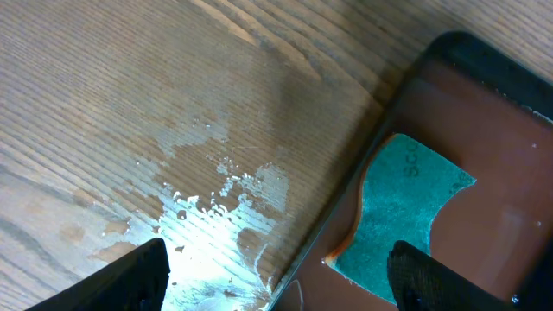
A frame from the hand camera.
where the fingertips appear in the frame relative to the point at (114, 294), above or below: above
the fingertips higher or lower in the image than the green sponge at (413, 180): lower
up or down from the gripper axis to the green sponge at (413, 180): down
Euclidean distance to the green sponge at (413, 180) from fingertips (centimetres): 15.0
